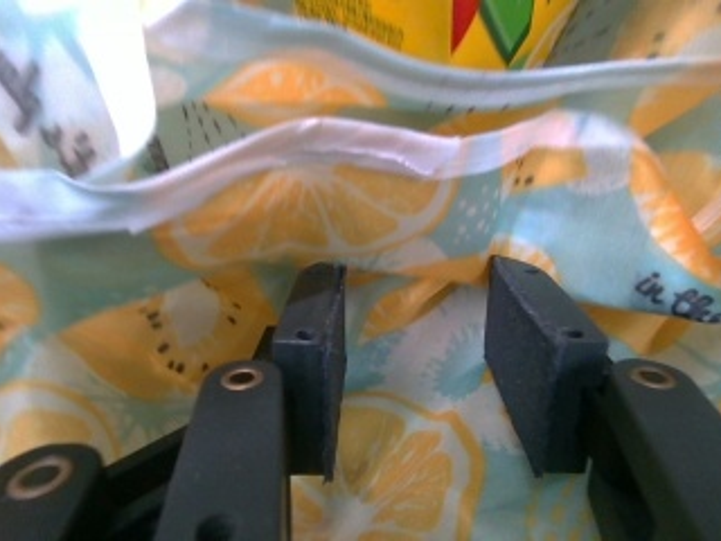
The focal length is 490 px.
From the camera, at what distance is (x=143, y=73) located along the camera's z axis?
0.102 m

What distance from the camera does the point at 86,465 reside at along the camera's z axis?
0.187ft

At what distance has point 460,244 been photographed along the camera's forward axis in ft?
0.316

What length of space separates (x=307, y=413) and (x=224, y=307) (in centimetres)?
3.1

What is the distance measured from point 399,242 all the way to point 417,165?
21mm

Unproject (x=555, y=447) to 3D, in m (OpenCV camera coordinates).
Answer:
(0.030, 0.027, 0.075)

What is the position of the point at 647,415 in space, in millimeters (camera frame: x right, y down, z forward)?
(35, 18, 59)

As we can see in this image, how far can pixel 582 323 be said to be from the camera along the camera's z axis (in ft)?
0.245

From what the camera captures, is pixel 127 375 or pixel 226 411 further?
pixel 127 375

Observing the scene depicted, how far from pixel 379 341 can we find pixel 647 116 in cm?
7.2

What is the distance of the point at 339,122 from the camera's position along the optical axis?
0.089 meters

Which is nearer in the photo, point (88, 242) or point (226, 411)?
point (226, 411)

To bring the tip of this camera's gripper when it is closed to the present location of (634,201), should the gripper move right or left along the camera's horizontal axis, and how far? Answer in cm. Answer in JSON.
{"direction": "right", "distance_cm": 4.1}

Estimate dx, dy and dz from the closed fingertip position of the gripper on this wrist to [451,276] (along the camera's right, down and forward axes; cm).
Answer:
(0.7, -0.6, -1.4)

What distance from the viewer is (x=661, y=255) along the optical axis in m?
0.090

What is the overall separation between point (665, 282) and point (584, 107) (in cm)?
3.7

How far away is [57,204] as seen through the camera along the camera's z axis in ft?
0.263

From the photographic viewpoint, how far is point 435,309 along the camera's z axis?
0.106m

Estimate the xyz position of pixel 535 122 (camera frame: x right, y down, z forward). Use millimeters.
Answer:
(35, -30, 98)

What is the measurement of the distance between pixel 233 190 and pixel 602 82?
7.5 cm

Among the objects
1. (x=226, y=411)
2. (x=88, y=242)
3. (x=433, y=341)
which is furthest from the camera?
(x=433, y=341)

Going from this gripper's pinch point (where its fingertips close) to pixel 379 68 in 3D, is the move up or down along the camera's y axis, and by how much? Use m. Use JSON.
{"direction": "up", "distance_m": 0.046}

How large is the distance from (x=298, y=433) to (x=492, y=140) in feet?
0.246

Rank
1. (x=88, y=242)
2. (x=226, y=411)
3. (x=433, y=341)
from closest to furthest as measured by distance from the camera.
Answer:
(x=226, y=411), (x=88, y=242), (x=433, y=341)

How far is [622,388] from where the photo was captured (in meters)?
0.064

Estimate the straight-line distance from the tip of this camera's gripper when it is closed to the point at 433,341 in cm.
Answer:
1.2
